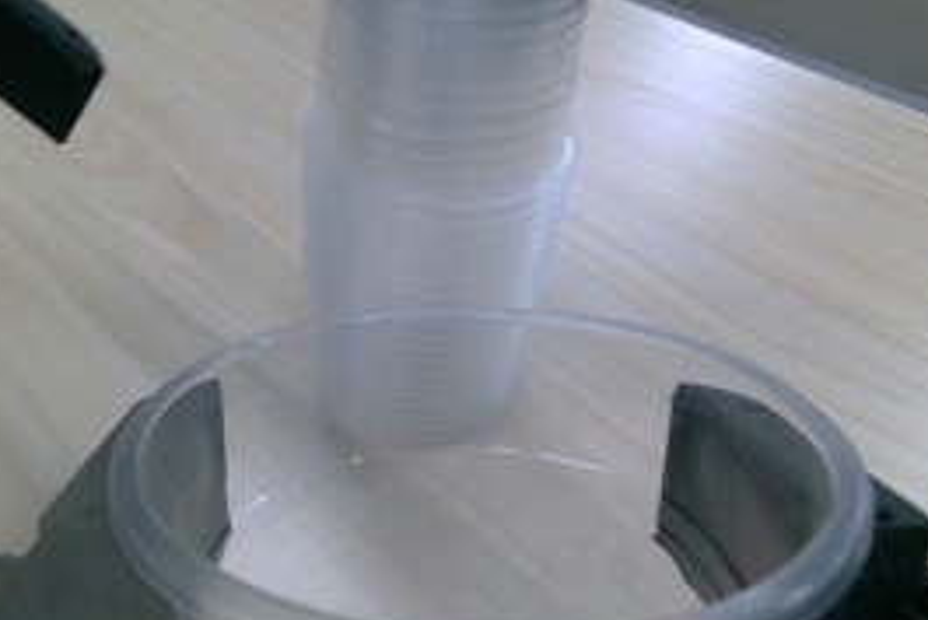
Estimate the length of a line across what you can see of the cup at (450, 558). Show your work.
Physical size ≈ 6.8 cm
Opposite edges: (131, 558), (859, 558)
Size in pixels = 859 − 131 = 728 px
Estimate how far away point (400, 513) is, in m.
0.202
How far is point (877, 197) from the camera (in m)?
0.351
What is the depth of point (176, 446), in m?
0.099
